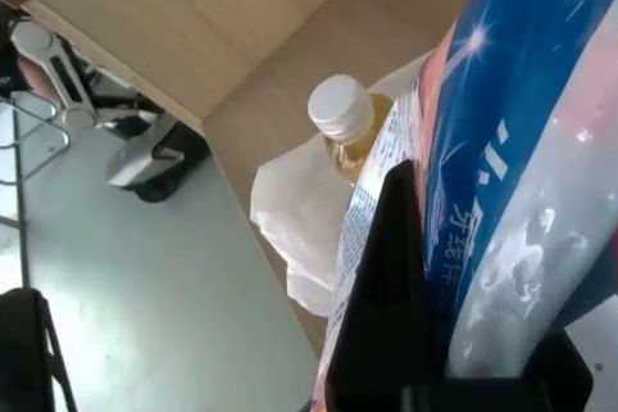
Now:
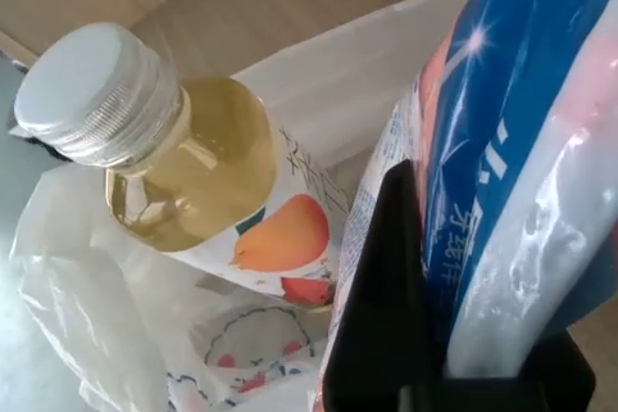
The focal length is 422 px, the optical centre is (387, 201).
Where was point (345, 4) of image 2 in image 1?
[407, 49]
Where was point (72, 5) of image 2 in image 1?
[210, 76]
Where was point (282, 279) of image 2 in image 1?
hidden
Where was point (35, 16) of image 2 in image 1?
[188, 87]
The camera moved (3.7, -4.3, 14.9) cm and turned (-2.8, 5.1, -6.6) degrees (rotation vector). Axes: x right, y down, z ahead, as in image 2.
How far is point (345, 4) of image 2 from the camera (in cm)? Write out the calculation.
In image 1: (407, 49)
Lens distortion: small
With the camera's turn undone = (407, 49) rotated by (2.8, -5.1, 6.6) degrees = (388, 27)
Disparity in x = 388 - 345 = 43 px
Pixels from centre = 388 - 387 = 1 px
Depth = (focal length * move right - pixels from centre * move ahead) / disparity = (422 * 3.7 - 1 * 14.9) / 43 = (1561.4 - 14.9) / 43 = 1546.5 / 43 = 36.0 cm
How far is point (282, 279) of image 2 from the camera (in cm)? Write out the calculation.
In image 1: hidden, so can't triangulate
Depth by eye: about 18.6 cm
